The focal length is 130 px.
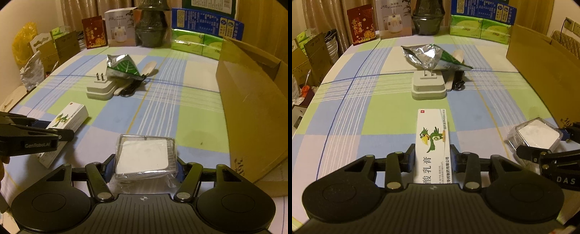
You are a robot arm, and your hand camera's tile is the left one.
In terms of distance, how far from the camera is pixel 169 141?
0.457 ft

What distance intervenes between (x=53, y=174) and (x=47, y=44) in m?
1.320

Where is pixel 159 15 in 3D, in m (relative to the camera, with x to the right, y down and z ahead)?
(0.063, -0.427, 0.396)

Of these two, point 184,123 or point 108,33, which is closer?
point 184,123

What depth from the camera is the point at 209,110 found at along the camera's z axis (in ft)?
0.808

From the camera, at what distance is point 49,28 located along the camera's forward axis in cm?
115.0

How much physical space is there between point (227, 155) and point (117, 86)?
262 mm

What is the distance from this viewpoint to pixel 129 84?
0.303 m

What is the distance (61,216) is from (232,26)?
1.914 feet

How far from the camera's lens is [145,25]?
42.5cm

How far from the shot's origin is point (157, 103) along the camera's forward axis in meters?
0.262

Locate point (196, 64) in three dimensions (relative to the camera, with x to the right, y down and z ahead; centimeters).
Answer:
(17.9, -20.2, 39.3)

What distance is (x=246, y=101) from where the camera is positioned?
0.140 meters

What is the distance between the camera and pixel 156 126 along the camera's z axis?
0.221 metres

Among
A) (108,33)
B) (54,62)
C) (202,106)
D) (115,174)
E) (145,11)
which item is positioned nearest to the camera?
(115,174)

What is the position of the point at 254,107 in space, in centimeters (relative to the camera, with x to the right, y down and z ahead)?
(13.0, -2.0, 11.7)

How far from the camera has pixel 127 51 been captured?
48.7 cm

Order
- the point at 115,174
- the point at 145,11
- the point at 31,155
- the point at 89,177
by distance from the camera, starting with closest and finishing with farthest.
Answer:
the point at 89,177
the point at 115,174
the point at 31,155
the point at 145,11

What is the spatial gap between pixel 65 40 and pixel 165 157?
53.60 inches

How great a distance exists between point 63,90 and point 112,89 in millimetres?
163

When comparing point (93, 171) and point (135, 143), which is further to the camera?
point (135, 143)

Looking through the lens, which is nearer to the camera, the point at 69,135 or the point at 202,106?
the point at 69,135

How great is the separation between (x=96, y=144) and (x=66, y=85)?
0.842 ft
